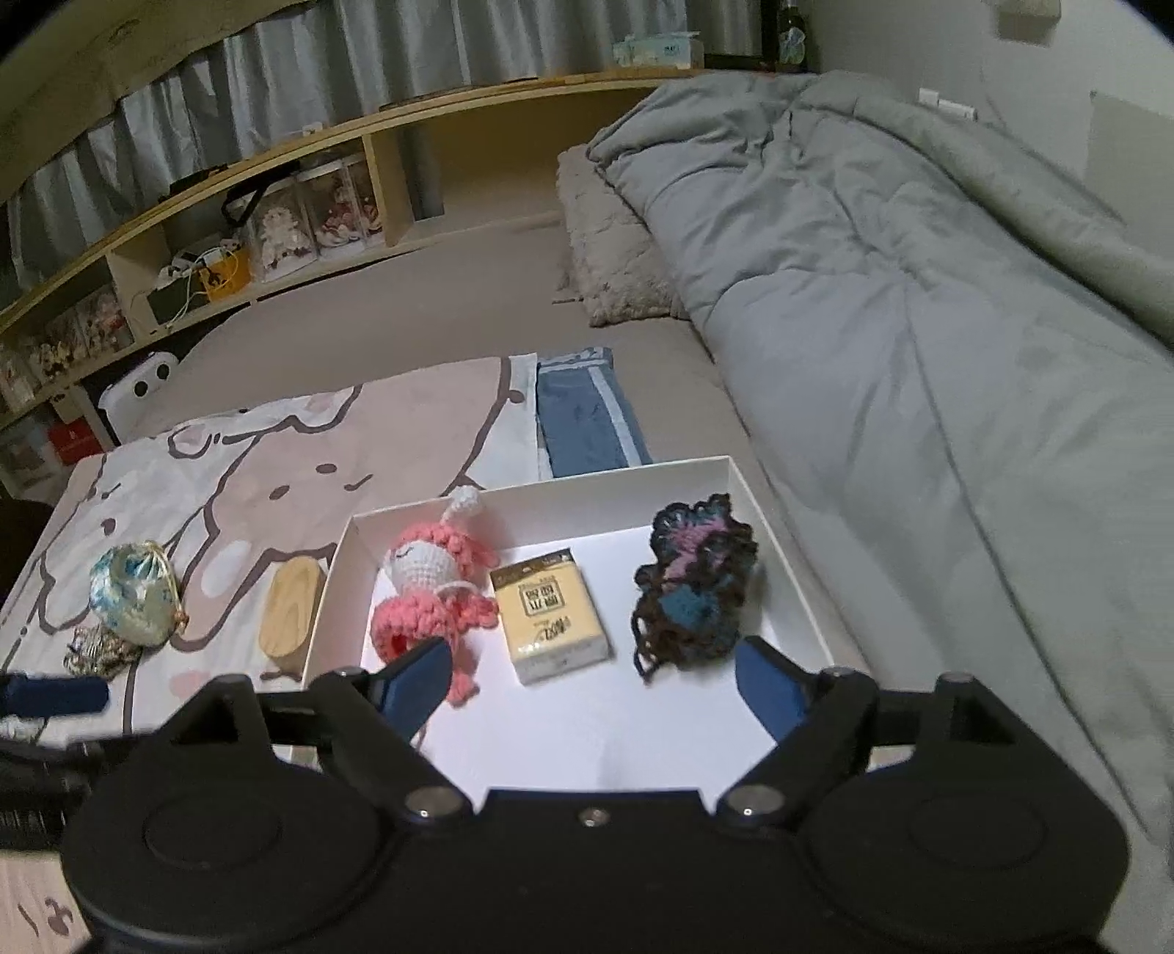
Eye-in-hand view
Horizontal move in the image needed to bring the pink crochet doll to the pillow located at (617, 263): right.
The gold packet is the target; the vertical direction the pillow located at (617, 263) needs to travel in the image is down.
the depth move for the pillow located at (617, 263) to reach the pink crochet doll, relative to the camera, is closer
